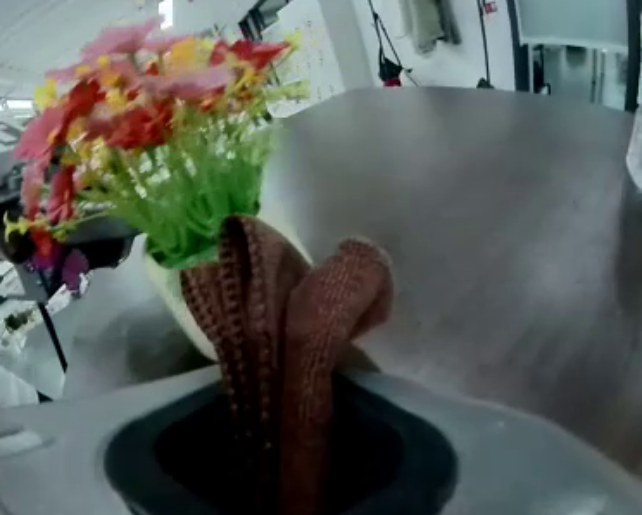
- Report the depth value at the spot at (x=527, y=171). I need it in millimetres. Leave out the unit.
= 226
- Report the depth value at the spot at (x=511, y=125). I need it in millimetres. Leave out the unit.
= 302
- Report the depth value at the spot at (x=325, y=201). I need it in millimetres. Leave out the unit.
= 293
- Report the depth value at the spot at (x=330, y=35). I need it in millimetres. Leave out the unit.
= 2179
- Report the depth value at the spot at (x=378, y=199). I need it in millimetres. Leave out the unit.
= 265
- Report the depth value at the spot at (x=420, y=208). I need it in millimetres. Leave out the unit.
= 236
